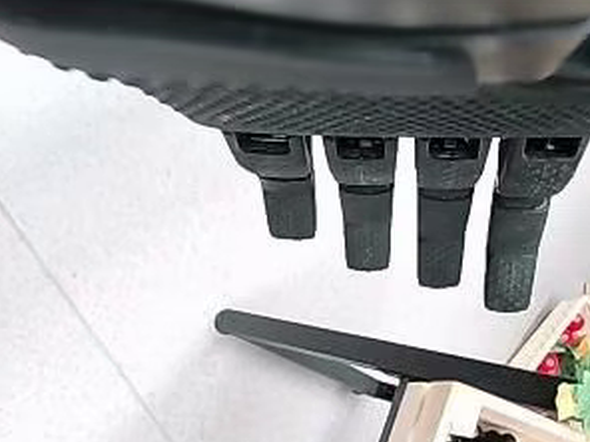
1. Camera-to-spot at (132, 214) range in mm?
approximately 680 mm
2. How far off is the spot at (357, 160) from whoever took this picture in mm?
approximately 139 mm
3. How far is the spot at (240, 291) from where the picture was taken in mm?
approximately 755 mm
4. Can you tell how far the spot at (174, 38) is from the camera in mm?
approximately 58 mm
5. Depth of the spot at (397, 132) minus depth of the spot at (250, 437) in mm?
approximately -661 mm
